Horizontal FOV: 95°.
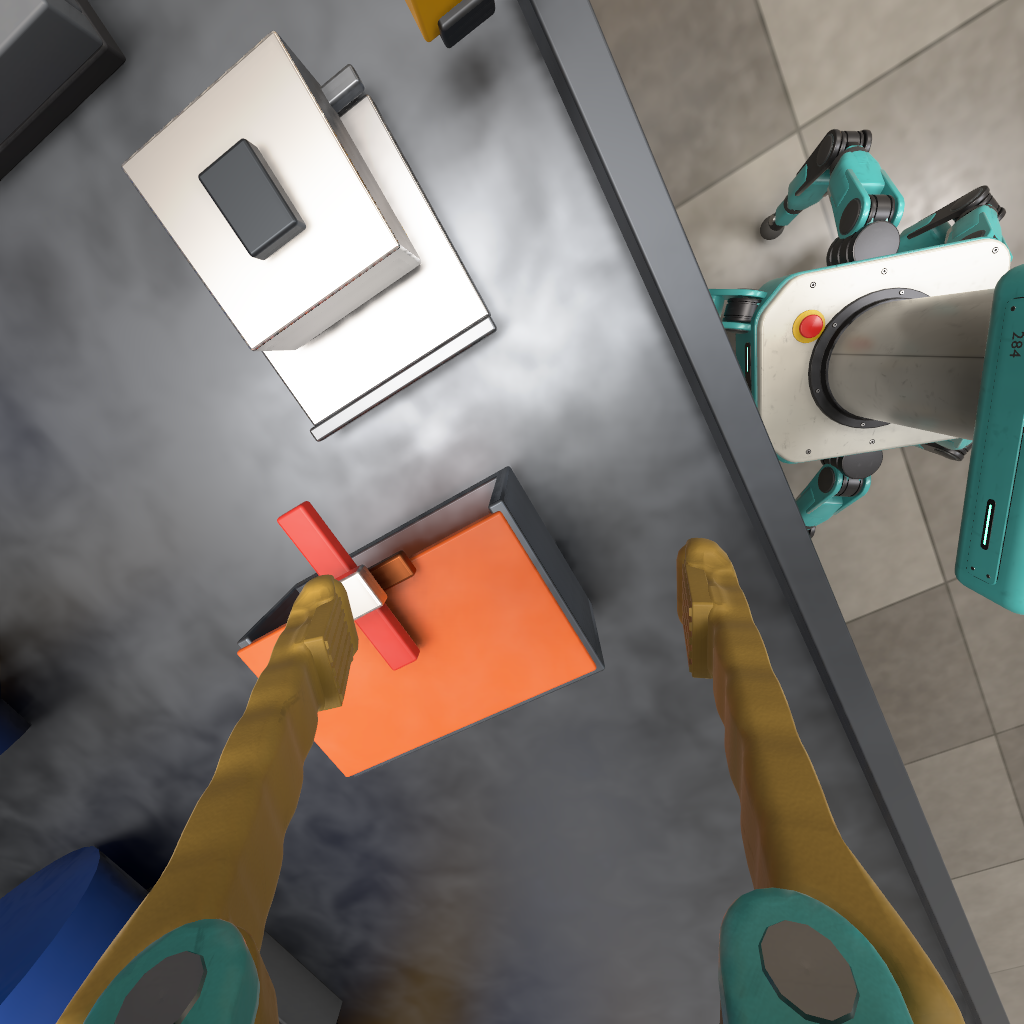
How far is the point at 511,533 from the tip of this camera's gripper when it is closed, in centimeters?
9.2

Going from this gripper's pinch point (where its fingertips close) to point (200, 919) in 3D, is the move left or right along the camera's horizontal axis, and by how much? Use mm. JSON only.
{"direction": "left", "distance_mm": 46}

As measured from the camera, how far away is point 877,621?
134.1cm

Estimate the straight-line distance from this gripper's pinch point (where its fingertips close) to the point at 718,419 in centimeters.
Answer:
19.3

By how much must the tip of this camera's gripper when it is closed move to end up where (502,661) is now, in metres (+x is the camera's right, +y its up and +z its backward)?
(-0.006, -0.062, -0.118)

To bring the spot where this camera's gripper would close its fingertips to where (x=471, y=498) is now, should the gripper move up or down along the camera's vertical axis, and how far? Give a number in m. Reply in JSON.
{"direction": "up", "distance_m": 0.041}

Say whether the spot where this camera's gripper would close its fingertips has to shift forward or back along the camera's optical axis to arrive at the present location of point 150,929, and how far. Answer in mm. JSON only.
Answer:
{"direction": "back", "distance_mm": 107}

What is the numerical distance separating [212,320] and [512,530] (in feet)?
0.811

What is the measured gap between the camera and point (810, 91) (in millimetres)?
949

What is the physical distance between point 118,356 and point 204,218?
15.3cm

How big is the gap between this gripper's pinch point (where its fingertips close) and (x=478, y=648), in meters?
0.129

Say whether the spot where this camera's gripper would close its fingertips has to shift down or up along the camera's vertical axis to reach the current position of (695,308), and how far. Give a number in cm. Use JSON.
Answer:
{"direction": "up", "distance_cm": 14.8}

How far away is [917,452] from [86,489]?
157.9 centimetres

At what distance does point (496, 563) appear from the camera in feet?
0.886

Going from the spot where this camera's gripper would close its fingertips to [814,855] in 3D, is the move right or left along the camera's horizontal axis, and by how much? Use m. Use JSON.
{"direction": "right", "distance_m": 0.043}

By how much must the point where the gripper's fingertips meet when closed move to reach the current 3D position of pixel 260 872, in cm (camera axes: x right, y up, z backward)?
(-4.6, -3.5, 8.9)

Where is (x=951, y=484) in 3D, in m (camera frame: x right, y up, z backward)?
(1.125, 0.070, -1.200)

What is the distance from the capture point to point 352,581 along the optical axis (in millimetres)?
244

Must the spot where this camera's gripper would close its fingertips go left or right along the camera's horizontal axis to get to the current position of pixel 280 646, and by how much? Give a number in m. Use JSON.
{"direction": "left", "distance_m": 0.068}

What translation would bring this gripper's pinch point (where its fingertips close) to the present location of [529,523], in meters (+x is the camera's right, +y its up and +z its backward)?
(0.011, 0.024, -0.124)
